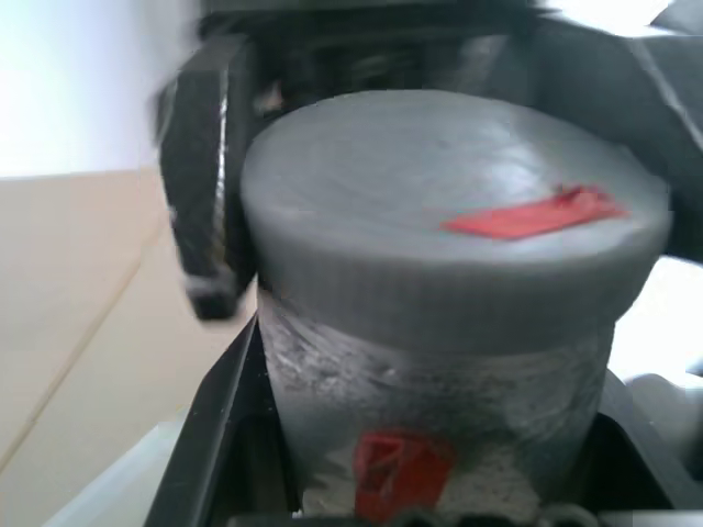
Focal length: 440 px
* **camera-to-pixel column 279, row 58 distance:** 9 centimetres
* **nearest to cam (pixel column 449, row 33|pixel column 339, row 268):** pixel column 339, row 268
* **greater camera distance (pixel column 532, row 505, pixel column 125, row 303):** pixel column 125, row 303
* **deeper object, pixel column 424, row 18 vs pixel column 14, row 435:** pixel column 14, row 435
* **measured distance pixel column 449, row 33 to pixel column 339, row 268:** 6 centimetres
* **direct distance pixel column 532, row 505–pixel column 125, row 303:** 43 centimetres
